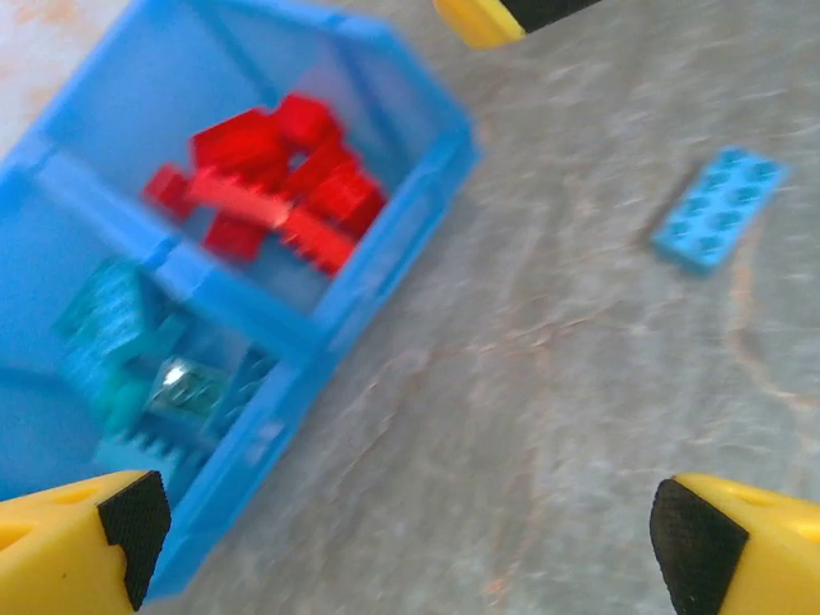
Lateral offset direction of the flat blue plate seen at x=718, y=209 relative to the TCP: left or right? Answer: Right
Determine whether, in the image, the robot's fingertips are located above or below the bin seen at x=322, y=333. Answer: Below
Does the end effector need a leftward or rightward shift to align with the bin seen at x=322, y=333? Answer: Left
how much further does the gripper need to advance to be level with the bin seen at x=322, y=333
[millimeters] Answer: Approximately 159 mm
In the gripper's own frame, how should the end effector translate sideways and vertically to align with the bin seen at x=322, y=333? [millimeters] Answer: 46 mm left, then 53 mm down
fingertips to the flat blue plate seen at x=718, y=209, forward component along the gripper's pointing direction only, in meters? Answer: Approximately 0.18 m
